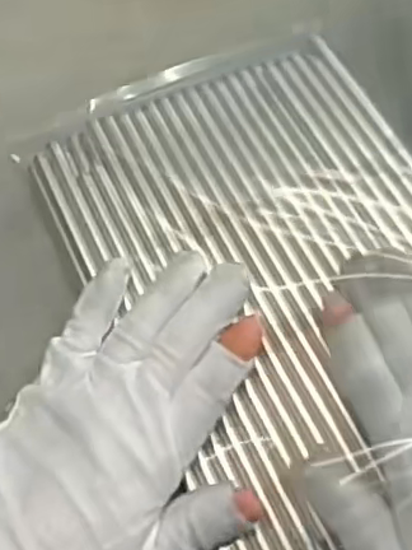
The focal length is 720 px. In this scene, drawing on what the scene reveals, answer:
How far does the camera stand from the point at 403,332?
1.043 feet

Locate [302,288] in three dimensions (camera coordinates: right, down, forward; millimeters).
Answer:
(44, 5, 340)

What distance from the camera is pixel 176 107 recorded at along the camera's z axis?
37.7cm

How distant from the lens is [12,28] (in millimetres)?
409

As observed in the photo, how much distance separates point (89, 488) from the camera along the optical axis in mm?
277

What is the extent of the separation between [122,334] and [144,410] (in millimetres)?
35

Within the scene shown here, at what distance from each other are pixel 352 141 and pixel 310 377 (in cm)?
12.1

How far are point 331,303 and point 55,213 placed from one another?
0.458ft

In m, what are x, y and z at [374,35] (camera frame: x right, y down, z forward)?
(0.098, -0.139, 0.409)

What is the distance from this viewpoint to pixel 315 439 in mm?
314

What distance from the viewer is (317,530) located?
303mm

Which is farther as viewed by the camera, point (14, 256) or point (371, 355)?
point (14, 256)

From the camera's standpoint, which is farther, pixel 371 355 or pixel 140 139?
pixel 140 139

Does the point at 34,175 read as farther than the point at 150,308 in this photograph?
Yes

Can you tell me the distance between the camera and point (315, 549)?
30.2cm

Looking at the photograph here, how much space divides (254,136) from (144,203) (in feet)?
0.227

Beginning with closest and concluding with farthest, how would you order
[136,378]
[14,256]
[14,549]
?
[14,549], [136,378], [14,256]

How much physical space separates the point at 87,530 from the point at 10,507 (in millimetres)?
30

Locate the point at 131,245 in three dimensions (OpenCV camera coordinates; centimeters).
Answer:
(-3.6, -1.5, 34.5)

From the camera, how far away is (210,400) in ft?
0.984

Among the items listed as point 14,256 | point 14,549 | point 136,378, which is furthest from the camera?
point 14,256

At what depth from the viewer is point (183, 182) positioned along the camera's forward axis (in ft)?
1.181
